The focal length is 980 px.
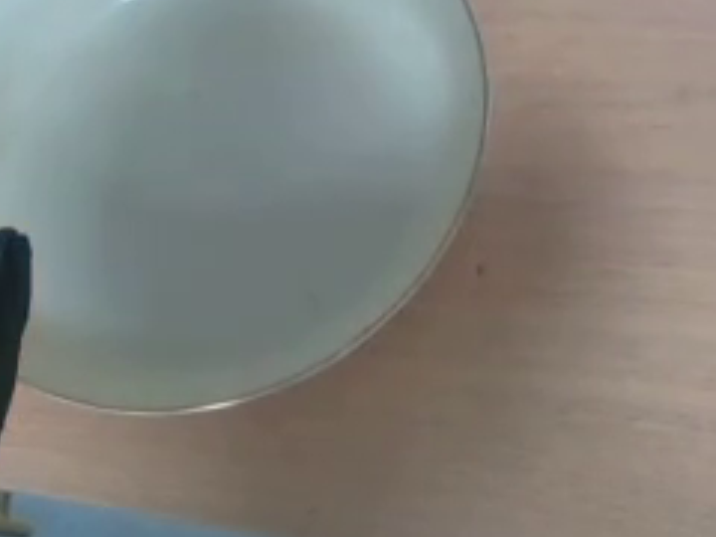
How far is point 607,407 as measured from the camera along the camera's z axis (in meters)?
0.223

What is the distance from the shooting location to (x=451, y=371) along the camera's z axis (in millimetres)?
232

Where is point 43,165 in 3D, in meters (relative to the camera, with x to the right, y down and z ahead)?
(-0.084, -0.027, 0.259)

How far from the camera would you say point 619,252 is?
0.232 metres

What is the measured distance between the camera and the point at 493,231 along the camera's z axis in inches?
9.40

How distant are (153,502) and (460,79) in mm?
127

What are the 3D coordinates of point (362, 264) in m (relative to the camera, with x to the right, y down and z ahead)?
(0.001, -0.001, 0.233)

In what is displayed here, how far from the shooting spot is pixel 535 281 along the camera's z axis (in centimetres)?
23.4

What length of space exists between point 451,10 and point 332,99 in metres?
0.041

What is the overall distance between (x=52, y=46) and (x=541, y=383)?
159mm

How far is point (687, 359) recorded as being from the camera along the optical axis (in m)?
0.223

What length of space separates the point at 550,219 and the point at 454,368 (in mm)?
43

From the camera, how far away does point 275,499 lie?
0.231 m

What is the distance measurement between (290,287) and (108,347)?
0.046 meters

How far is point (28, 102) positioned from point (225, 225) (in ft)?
0.213

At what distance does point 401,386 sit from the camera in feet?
0.765

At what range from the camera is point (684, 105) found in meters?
0.239

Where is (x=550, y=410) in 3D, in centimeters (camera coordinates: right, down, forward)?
(4.4, 3.3, 22.6)
